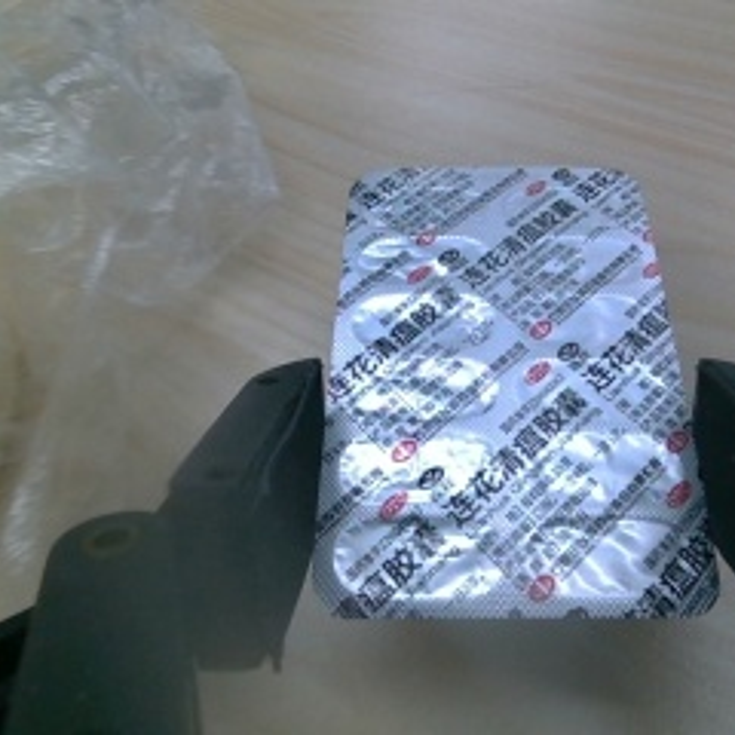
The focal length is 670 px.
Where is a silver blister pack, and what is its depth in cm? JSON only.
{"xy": [516, 509], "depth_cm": 8.4}
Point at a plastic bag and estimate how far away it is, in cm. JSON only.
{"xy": [38, 179], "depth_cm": 13.3}
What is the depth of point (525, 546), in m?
0.082
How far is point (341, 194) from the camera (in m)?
0.193
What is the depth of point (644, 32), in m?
0.225
